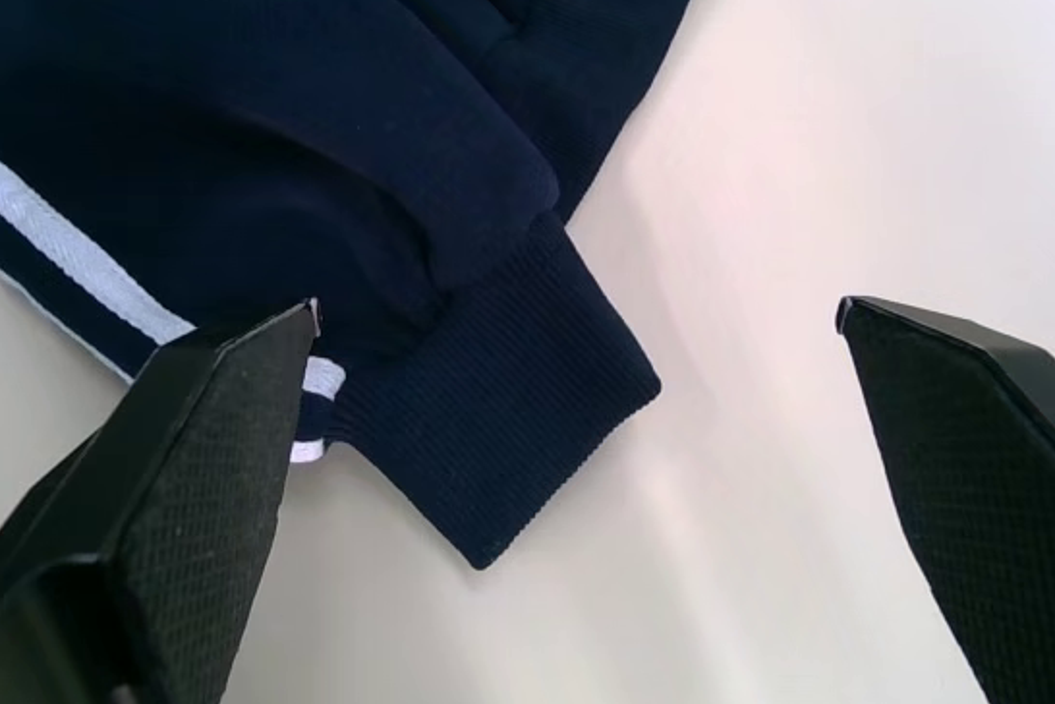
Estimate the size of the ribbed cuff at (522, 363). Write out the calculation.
Actual span ≈ 5.4 cm
Edges: (401, 488), (598, 286)
Apparent span = √((598 − 401)² + (488 − 286)²) = 282 px
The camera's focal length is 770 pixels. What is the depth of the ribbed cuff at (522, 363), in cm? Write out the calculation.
Distance = focal length × actual span / apparent span = 770 × 5.4 / 282 = 14.7 cm
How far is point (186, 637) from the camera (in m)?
0.065
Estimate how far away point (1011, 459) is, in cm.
6.8
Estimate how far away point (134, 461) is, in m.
0.062
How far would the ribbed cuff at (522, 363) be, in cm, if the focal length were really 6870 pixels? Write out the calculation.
Distance = focal length × actual span / apparent span = 6870 × 5.4 / 282 = 131.6 cm
